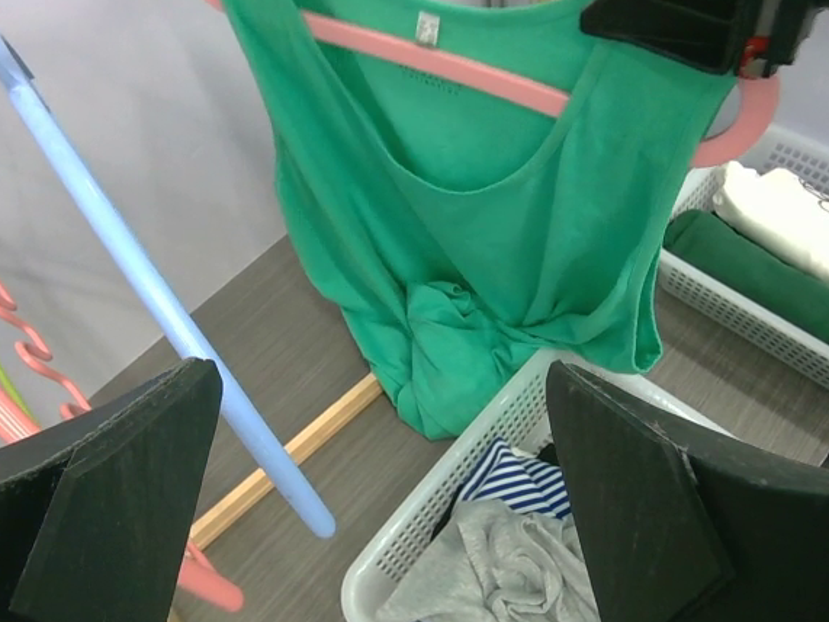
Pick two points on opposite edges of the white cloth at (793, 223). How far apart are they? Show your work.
True span ≈ 8.2 cm
Edge pixels: (776, 254), (813, 191)
Apparent span = √((813 - 776)² + (254 - 191)²) = 73 px
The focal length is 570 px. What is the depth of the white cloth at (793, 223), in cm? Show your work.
Depth = focal length · true span / apparent span = 570 · 8.2 / 73 = 64.0 cm
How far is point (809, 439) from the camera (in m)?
0.606
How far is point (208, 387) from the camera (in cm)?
14.0
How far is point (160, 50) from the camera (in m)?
0.574
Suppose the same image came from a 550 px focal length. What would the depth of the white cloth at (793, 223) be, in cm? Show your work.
Depth = focal length · true span / apparent span = 550 · 8.2 / 73 = 61.8 cm
